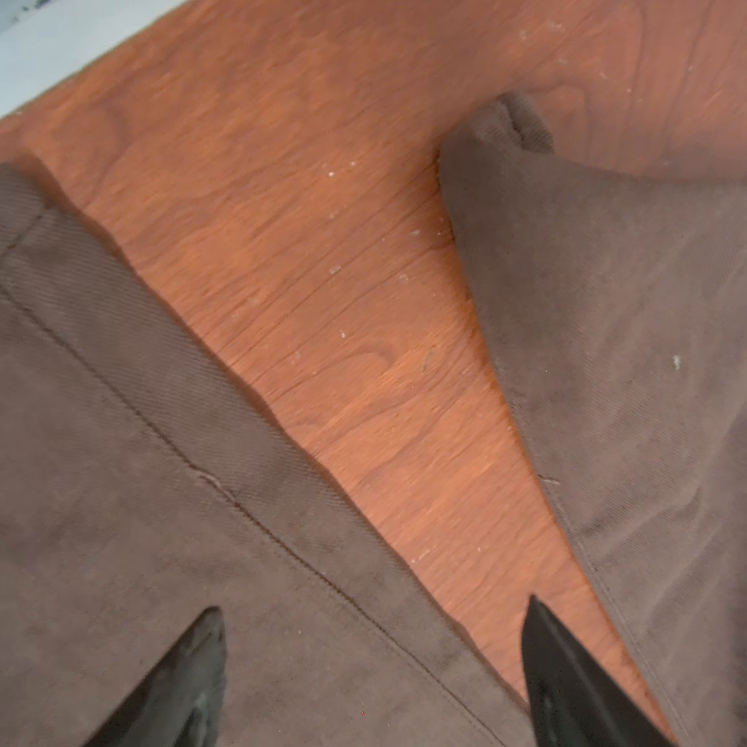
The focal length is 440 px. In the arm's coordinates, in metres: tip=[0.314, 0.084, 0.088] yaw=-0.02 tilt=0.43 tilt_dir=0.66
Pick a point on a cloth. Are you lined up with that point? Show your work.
Cloth: at (685, 309)
Going straight down, the gripper lands at: (303, 478)
Gap right in the image ≈ 0.184 m
Gap up in the image ≈ 0.056 m
Image right, in the arm's axes = (cos(yaw), sin(yaw)) = (cos(-0.02), sin(-0.02)) = (1.000, -0.020)
Image up, in the arm's axes = (-sin(yaw), cos(yaw)) = (0.020, 1.000)
Move = gap right × image right + gap up × image up = 0.184 × (1.000, -0.020) + 0.056 × (0.020, 1.000) = (0.185, 0.052) m
New position = tip + move = (0.314, 0.084) + (0.185, 0.052) = (0.499, 0.136) m
Length of the move = √(0.185² + 0.052²) = 0.192 m
Lined up (within 0.02 m)? 0.192 ≥ 0.02, so no
